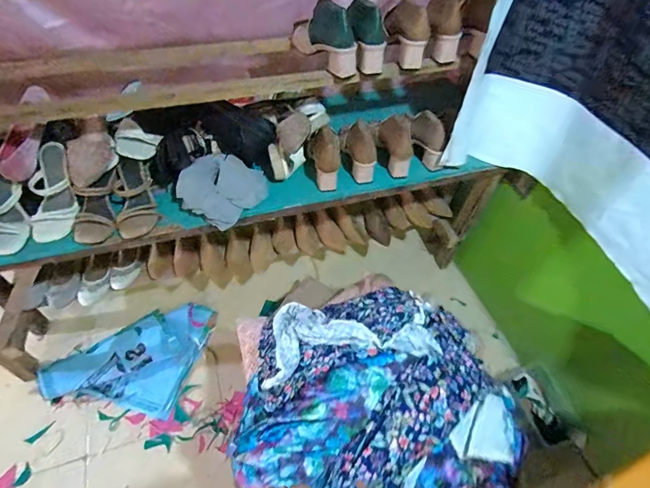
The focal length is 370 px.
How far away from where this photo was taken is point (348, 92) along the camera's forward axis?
1206 mm

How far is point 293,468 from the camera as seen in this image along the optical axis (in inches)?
23.71

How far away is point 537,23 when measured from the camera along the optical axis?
2.710 feet

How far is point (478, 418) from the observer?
0.672 meters

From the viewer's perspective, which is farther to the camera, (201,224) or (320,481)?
(201,224)

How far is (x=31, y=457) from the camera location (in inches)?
42.85

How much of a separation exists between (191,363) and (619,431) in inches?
50.22

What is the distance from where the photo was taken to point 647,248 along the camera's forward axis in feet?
2.585

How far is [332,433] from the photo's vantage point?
0.621 metres

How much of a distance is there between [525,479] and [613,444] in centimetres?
27.9

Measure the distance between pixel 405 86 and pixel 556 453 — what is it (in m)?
1.206

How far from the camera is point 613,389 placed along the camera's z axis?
108.3 cm

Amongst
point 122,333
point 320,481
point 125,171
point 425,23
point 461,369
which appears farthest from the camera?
point 122,333

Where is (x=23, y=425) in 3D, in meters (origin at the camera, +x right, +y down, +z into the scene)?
(-0.910, 0.546, 1.131)

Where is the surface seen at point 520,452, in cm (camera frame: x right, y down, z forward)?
(41.3, 43.9, 79.0)

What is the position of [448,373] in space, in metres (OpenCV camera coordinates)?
(0.227, 0.237, 0.687)

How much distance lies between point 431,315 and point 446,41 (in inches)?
23.65

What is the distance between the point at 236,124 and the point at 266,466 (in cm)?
74.4

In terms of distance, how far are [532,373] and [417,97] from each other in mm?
994

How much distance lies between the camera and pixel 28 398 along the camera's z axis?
1.178 m

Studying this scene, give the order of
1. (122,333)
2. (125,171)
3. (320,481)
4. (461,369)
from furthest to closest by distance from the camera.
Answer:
(122,333)
(125,171)
(461,369)
(320,481)

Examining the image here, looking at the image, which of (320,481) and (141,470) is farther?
(141,470)

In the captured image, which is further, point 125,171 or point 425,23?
point 125,171
